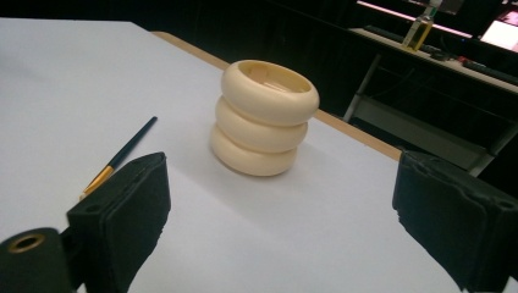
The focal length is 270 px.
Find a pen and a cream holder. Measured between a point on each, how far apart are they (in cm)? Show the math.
Pen: pixel (115, 158), depth ≈ 24.7 cm
Cream holder: pixel (266, 106), depth ≈ 23.8 cm
Difference in the image plane ≈ 14.9 cm
Depth difference = 24.7 − 23.8 = 0.9 cm
Distance = √(difference in the image plane² + depth difference²) = √(14.9² + 0.9²) = 14.9 cm
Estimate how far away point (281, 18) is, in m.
1.539
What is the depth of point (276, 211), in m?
0.256
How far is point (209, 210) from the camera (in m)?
0.235
